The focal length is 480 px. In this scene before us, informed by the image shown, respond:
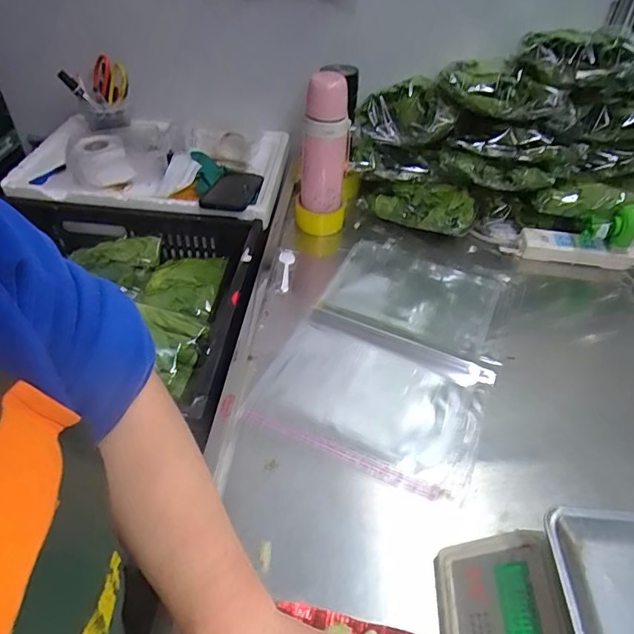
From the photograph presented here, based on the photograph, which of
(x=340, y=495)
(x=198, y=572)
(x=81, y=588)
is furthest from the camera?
(x=340, y=495)

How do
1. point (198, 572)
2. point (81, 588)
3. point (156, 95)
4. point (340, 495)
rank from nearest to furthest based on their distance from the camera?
point (81, 588), point (198, 572), point (340, 495), point (156, 95)

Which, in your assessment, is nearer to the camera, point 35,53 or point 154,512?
point 154,512

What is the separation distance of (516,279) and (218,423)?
0.60 meters

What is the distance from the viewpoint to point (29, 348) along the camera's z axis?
228 millimetres

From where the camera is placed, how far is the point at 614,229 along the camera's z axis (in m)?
0.76

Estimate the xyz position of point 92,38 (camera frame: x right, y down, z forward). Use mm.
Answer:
(-412, -511, 876)

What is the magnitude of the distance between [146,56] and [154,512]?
2.813 ft

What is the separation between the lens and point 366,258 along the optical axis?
962mm

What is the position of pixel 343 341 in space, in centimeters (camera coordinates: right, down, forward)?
(3.5, 3.3, 62.9)

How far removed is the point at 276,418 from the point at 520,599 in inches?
11.61

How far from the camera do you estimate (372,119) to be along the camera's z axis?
0.82 m

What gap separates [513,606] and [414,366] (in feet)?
0.92

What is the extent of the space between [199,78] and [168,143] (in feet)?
0.46

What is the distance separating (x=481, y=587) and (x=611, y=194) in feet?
2.11

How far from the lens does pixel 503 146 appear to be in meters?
0.79

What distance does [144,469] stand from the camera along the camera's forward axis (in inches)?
12.69

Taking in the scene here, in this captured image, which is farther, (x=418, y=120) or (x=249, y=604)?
(x=418, y=120)

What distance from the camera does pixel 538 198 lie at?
0.81 meters

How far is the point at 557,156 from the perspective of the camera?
77.2cm

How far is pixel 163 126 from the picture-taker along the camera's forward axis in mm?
883

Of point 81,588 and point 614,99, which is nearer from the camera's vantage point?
point 81,588

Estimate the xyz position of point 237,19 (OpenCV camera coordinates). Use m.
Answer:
(-0.134, -0.502, 0.806)
